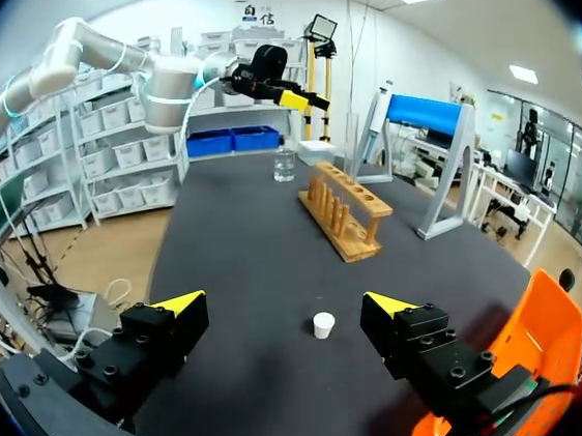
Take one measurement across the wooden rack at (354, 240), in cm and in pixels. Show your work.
Actual size ≈ 10.6 cm
Opposite edges: (326, 235), (363, 186)
Size in the image = √((363 − 326)² + (235 − 186)²) = 61 px
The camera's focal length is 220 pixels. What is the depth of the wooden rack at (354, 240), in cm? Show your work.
Depth = focal length × actual size ÷ size in the image = 220 × 10.6 ÷ 61 = 38.2 cm
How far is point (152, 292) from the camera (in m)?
0.255
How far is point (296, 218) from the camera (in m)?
0.439
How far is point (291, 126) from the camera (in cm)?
236.8
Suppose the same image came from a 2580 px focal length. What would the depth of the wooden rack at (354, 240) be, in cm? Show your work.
Depth = focal length × actual size ÷ size in the image = 2580 × 10.6 ÷ 61 = 448.3 cm
